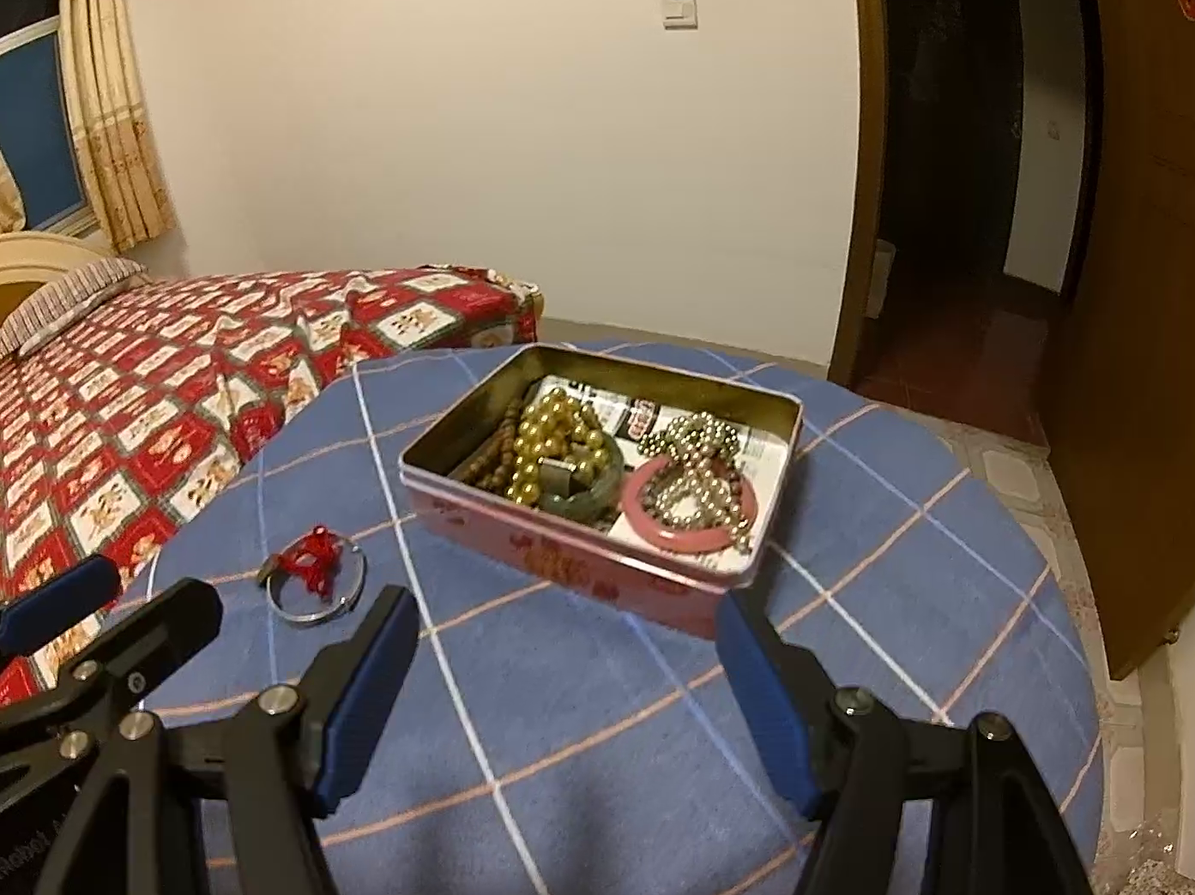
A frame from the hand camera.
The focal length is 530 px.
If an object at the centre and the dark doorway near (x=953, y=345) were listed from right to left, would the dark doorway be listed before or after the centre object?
before
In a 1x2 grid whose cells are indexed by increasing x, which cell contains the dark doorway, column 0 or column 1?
column 1
